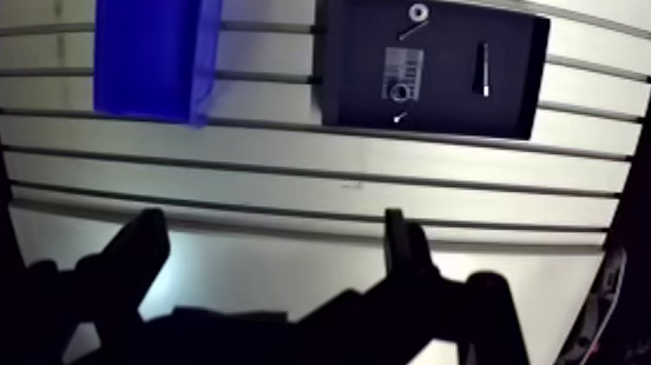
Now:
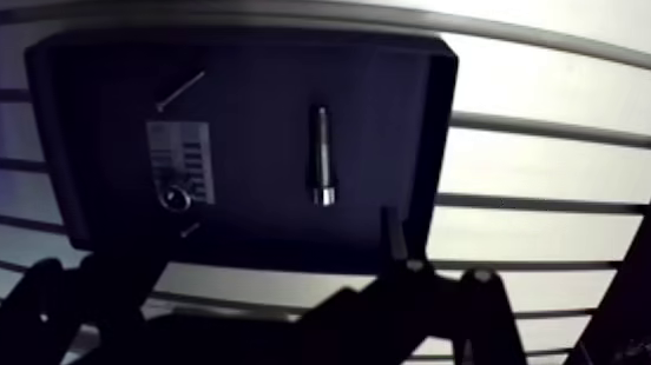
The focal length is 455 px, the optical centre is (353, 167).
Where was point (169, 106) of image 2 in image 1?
[406, 37]
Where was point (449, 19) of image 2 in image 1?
[539, 7]
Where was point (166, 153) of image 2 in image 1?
[395, 67]
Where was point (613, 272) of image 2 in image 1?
[629, 165]
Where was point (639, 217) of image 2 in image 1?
[639, 125]
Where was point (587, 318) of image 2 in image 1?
[616, 202]
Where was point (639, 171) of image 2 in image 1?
[637, 94]
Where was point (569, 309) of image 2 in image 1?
[603, 191]
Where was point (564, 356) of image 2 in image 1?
[603, 235]
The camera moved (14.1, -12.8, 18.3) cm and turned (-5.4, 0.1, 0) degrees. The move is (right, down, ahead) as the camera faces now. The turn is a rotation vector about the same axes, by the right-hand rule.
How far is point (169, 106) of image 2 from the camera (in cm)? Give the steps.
In image 1: (406, 37)
Lens distortion: too large to triangulate
Estimated depth ≈ 21.9 cm
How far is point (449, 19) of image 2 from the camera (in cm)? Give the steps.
In image 1: (539, 7)
Lens distortion: too large to triangulate
Estimated depth ≈ 21.0 cm
